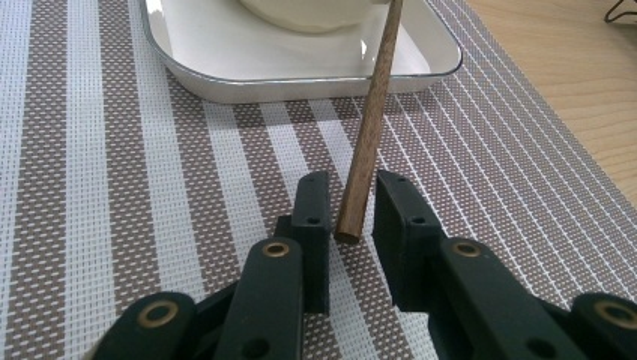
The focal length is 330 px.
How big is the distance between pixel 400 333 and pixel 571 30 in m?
0.32

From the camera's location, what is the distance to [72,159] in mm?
104

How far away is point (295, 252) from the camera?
2.68 inches

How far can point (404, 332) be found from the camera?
0.11m

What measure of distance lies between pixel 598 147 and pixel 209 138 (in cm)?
22.7

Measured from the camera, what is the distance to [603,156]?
195mm

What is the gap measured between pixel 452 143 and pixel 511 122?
0.05 m

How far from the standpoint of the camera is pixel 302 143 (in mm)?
134

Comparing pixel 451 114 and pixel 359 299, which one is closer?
pixel 359 299

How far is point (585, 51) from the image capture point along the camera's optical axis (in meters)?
0.27

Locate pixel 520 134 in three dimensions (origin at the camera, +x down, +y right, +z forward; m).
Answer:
(-0.026, 0.113, 0.182)

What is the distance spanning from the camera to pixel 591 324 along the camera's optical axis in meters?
0.05

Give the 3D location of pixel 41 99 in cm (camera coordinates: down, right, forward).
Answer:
(-2.8, -9.6, 11.2)

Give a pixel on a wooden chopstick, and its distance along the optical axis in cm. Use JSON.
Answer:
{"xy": [368, 119], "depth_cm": 9.8}

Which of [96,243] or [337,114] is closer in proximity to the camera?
[96,243]

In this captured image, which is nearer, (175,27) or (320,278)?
(320,278)

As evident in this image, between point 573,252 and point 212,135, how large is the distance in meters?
0.17

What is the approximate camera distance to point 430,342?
0.351ft
